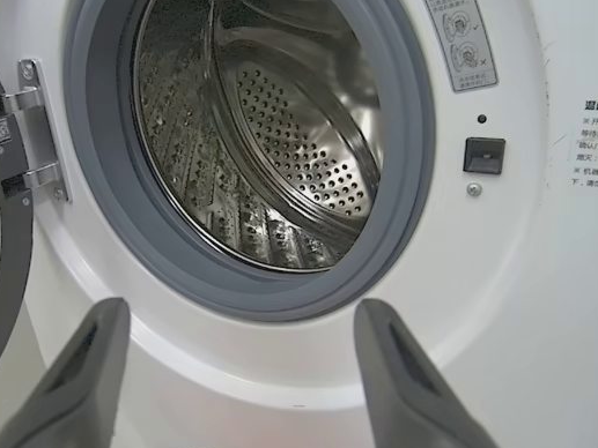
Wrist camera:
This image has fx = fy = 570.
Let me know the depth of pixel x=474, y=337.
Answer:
Roughly 39.2 cm.
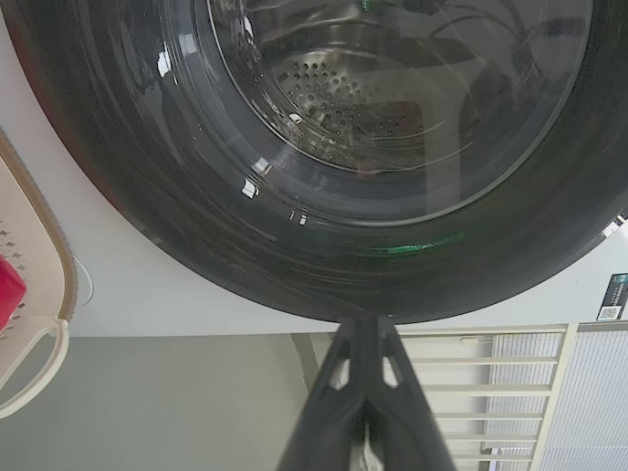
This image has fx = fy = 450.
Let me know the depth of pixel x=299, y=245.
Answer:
Roughly 43.3 cm.
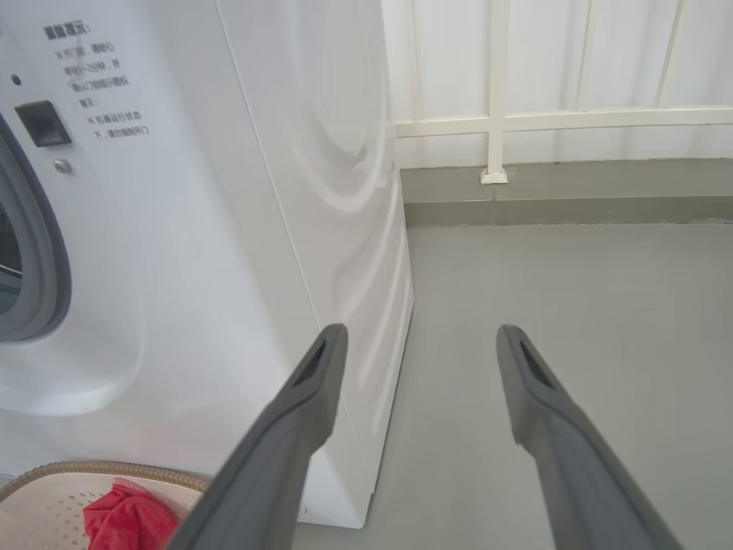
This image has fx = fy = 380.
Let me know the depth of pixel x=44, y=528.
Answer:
Roughly 43.5 cm.
